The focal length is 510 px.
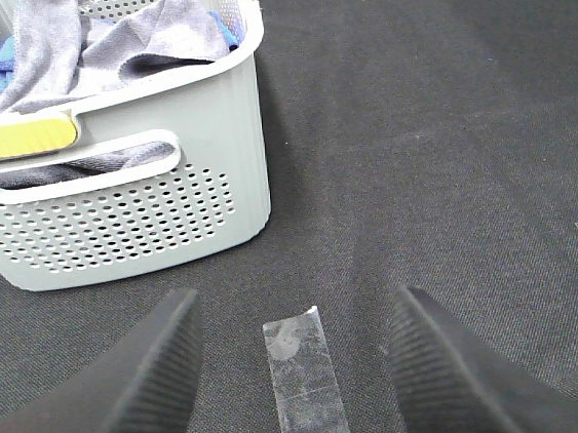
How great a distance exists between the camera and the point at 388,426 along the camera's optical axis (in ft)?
1.129

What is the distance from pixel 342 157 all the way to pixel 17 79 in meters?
0.301

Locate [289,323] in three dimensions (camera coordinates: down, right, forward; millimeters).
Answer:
(82, 0, 393)

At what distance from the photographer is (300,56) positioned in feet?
1.971

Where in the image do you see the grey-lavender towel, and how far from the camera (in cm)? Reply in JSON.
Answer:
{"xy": [111, 43], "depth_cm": 48.3}

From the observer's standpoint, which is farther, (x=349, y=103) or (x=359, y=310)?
(x=349, y=103)

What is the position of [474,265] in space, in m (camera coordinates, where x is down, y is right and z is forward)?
(0.039, 0.150, 0.411)

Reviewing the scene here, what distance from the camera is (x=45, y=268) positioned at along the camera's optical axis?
388 mm

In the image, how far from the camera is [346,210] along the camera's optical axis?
1.490ft

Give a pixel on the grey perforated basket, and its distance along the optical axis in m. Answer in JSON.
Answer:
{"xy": [152, 213], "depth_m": 0.367}

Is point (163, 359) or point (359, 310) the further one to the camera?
point (359, 310)

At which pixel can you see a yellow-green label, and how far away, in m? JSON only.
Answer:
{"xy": [18, 140], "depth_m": 0.277}

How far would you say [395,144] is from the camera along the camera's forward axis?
501mm

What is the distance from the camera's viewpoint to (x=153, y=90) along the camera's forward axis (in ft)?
0.926

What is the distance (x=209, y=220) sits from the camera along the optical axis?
0.394 metres

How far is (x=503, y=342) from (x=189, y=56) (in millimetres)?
342

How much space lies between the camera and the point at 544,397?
0.075 metres

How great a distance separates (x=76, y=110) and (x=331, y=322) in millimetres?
233

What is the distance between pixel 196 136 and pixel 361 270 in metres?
0.178

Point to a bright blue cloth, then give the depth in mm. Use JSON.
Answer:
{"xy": [3, 49], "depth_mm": 487}

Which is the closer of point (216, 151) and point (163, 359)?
point (163, 359)
